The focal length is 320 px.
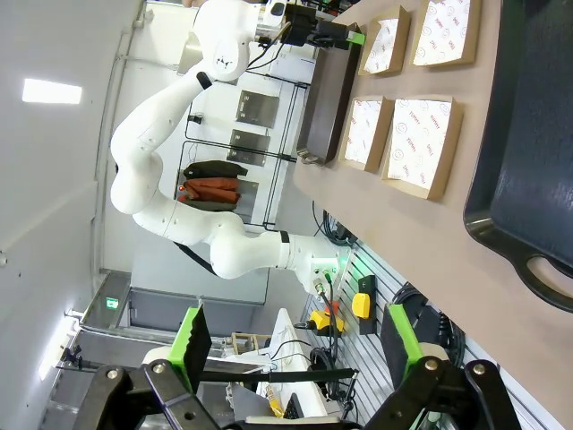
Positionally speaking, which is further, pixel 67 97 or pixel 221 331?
pixel 221 331

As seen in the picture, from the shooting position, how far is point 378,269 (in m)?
0.799

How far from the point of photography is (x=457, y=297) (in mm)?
360

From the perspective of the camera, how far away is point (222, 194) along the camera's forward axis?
4.308m

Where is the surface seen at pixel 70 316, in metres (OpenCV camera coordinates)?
(-2.663, 1.158, 3.241)

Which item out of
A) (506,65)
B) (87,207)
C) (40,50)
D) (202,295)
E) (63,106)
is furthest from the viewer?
(202,295)

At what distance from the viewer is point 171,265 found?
14.870ft

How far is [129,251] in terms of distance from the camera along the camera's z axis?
4.361m

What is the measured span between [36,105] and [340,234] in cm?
275.7

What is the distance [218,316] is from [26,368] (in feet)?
9.692

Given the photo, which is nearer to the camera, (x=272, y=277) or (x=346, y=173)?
(x=346, y=173)

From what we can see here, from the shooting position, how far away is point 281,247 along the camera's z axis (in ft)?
3.149

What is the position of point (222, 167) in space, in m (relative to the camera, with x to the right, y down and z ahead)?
(-0.899, -0.761, 4.387)

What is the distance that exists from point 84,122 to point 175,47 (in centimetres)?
169.6

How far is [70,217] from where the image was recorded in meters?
3.161

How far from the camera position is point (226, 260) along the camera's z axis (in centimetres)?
88.2

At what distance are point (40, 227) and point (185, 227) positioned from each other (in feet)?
8.754

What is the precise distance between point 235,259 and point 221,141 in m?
3.807

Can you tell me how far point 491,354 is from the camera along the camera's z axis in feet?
0.947

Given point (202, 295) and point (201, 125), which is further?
point (202, 295)

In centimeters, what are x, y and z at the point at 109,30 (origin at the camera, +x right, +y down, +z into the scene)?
(-216.8, -233.0, 305.1)

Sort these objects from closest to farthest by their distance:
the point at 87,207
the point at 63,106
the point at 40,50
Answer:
the point at 40,50, the point at 63,106, the point at 87,207

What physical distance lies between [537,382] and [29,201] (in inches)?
128.91
